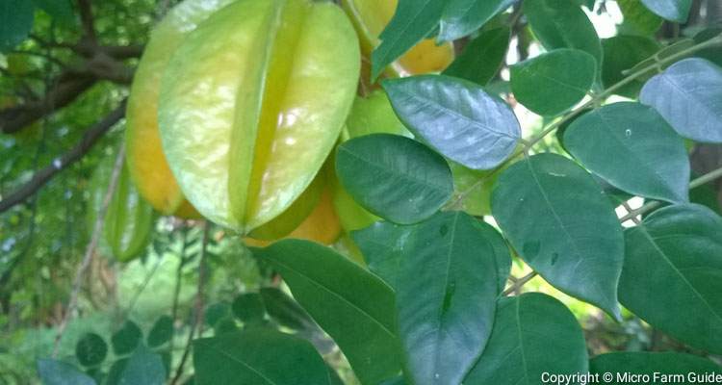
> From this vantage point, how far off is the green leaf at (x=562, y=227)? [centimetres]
46.5 centimetres
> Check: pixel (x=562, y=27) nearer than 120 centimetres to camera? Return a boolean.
True
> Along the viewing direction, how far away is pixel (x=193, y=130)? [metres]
0.586 metres
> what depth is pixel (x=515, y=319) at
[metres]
0.469 metres
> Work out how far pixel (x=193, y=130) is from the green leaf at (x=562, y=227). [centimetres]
21.1 centimetres
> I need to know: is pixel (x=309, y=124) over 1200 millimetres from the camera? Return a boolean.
False
